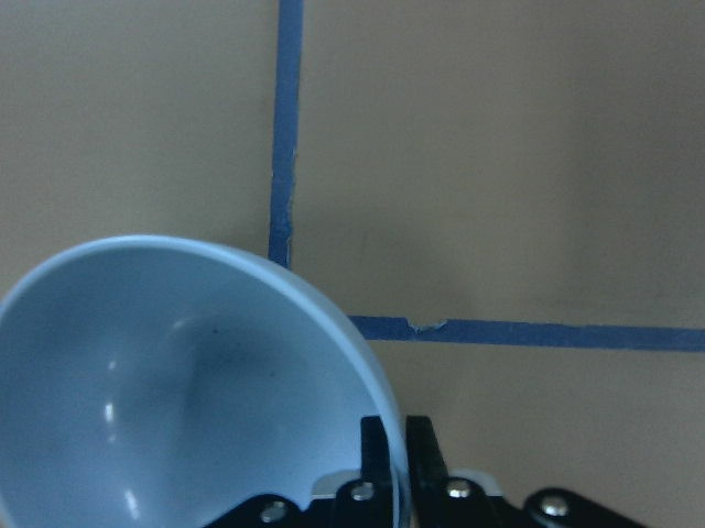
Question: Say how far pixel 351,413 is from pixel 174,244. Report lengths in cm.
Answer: 8.9 cm

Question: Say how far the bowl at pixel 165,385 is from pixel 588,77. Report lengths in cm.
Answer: 21.4 cm

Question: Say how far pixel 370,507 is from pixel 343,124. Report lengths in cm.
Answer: 15.1 cm

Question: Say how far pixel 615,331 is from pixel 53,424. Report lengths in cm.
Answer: 22.1 cm

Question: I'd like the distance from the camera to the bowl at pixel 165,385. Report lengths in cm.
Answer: 20.2 cm

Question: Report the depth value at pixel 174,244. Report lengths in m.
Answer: 0.165 m

